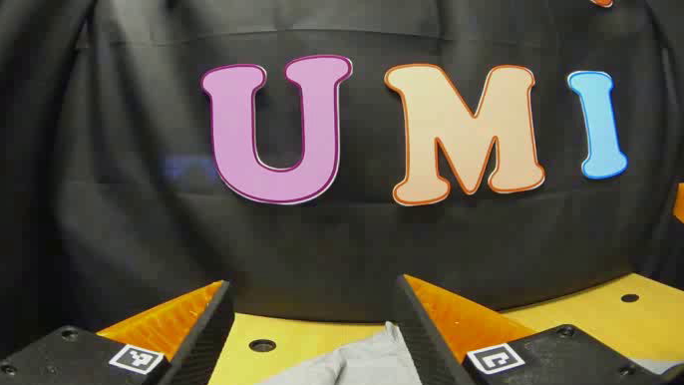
How much is the distance from point <545, 216> to point <296, 92>, in centimetres? Round it.
62 cm
Kindly provide the distance between point <449, 275> and point <312, 13>. Answer in centimetres. Round it.
71 cm
Depth to point <545, 216>, please. Answer in centimetres. Round it.
60 cm
Point <148, 192> from point <260, 85>, distance, in centimetres? Round it.
37 cm
What's the camera depth reading for point <274, 221>, in centimetres? Round it.
63 cm
